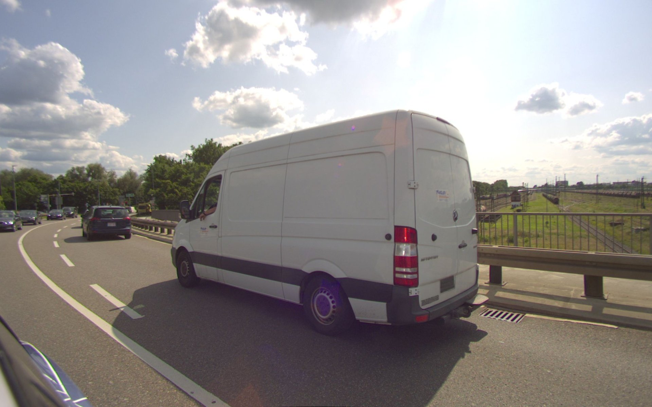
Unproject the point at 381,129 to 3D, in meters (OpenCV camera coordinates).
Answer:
(0.64, -0.75, 3.58)

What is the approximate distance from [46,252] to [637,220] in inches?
672

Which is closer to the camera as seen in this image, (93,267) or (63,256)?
(93,267)

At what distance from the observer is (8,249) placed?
43.8 feet

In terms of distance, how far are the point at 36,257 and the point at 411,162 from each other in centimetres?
1283

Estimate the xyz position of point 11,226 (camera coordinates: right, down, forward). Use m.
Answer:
(-21.34, 1.58, 23.33)

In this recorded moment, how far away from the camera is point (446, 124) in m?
3.25

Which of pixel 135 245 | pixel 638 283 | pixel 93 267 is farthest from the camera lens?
pixel 135 245

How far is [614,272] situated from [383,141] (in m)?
3.73

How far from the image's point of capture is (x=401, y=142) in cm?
337

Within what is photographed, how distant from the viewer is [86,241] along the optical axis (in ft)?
53.3

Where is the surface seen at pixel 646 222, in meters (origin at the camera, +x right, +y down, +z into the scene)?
(6.21, 0.37, 6.46)

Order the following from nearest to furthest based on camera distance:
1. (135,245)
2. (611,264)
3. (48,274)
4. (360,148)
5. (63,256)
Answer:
(360,148), (611,264), (48,274), (63,256), (135,245)

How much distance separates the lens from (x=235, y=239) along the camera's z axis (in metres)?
5.16

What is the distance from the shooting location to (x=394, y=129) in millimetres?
3469

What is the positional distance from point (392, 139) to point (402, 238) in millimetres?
980

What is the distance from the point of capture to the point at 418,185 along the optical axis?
10.5ft

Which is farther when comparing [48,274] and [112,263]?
[112,263]

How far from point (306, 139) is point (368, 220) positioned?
1414 millimetres

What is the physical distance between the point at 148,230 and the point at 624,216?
74.6 feet

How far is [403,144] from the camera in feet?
11.0

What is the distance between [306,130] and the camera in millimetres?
4404

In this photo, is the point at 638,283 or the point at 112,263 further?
the point at 112,263
